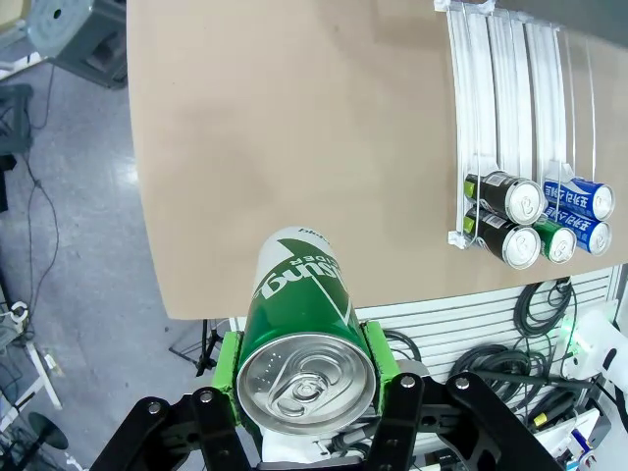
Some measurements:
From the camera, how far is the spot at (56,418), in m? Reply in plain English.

In this image, the depth of the spot at (56,418) is roughly 1.807 m.

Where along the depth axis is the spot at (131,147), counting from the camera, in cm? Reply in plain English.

The spot at (131,147) sits 134.2 cm from the camera.

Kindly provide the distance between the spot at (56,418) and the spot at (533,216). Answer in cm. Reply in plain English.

Between the spot at (56,418) and the spot at (533,216), the distance is 282.8 cm.

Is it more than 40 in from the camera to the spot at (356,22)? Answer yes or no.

No

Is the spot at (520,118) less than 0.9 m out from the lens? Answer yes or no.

Yes

